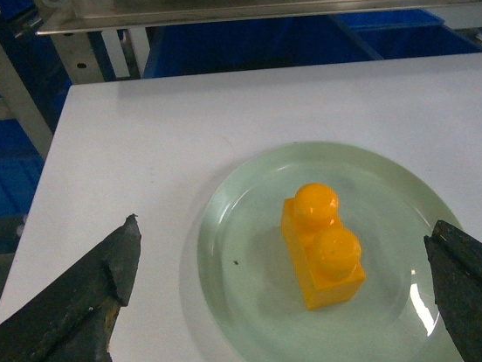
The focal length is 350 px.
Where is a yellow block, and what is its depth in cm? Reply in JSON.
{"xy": [325, 250], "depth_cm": 19.0}
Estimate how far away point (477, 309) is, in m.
0.081
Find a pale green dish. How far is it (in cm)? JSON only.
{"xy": [391, 323], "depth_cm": 21.7}
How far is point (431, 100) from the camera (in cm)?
37.3
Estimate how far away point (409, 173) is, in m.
0.275
